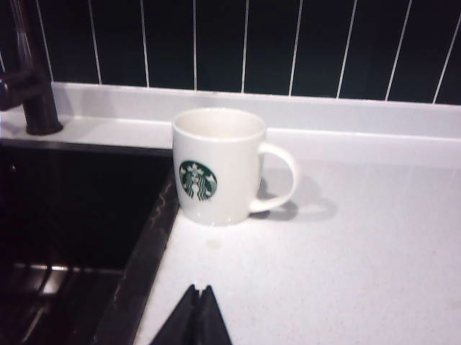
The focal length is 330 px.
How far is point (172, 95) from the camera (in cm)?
52.7
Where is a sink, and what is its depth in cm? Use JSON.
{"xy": [73, 215], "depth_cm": 47.4}
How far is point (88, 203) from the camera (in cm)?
46.5
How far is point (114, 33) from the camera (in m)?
0.503
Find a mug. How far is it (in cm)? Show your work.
Pixel: (220, 166)
Edge pixels: (174, 170), (293, 159)
Apparent size = √((293 - 174)² + (170 - 159)²) = 120 px
Actual size ≈ 10.7 cm
Depth = focal length · actual size / apparent size = 330 · 10.7 / 120 = 29.4 cm
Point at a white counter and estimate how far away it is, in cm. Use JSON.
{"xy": [346, 258], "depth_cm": 27.7}
